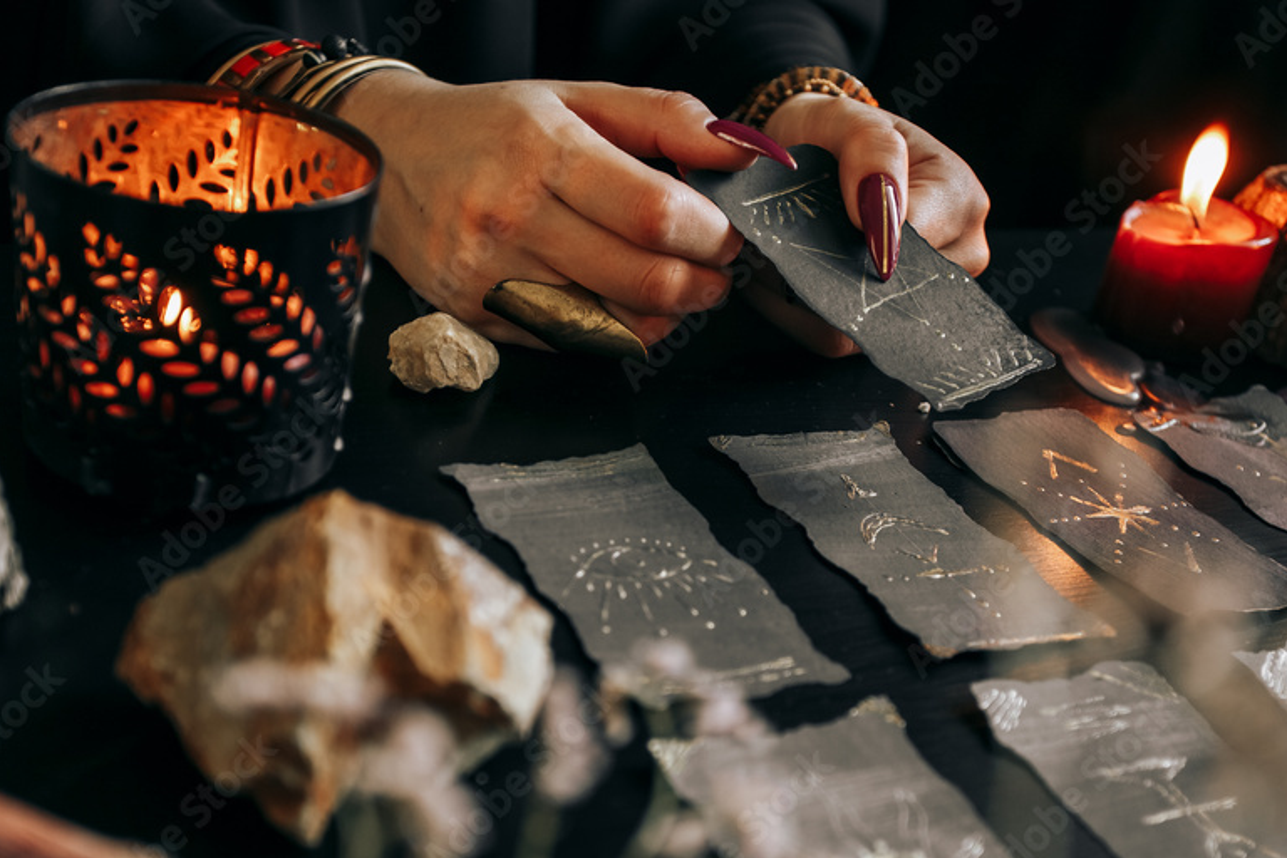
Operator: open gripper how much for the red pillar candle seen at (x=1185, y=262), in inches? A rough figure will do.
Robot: About 2 inches across.
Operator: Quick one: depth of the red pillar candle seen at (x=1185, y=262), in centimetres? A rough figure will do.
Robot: 52 centimetres from the camera.
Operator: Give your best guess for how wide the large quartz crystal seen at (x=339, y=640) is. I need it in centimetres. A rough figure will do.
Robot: Around 8 centimetres across.
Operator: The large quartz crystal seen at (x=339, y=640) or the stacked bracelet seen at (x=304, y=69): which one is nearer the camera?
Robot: The large quartz crystal is closer to the camera.
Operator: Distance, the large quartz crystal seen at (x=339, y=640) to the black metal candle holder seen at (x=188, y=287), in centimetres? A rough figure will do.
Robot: The distance is about 9 centimetres.
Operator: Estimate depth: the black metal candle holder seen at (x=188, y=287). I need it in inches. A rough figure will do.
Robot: Estimated at 13 inches.
